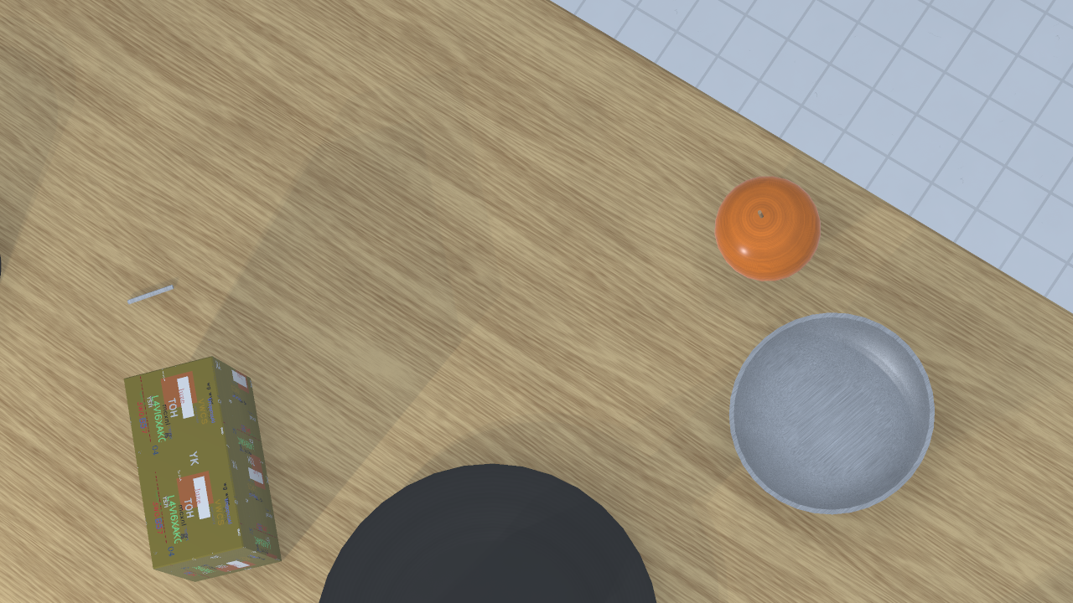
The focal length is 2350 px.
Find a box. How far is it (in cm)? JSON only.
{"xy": [201, 470], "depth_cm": 153.8}
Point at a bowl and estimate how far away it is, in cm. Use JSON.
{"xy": [831, 413], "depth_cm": 153.2}
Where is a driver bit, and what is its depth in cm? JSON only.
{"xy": [150, 294], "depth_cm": 165.7}
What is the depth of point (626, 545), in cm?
152.8
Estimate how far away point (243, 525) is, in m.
1.531
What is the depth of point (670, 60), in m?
2.595
